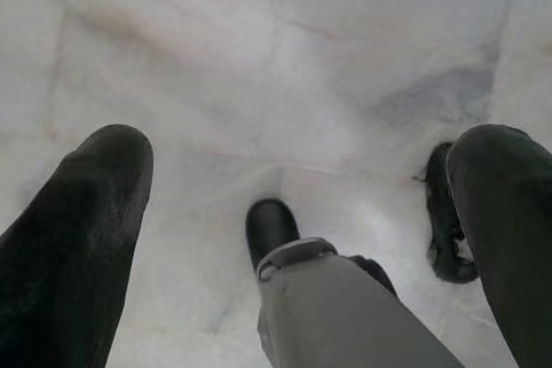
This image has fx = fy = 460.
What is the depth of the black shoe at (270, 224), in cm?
57.5
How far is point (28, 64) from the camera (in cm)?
57.3
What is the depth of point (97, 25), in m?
0.575
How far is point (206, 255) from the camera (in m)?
0.597
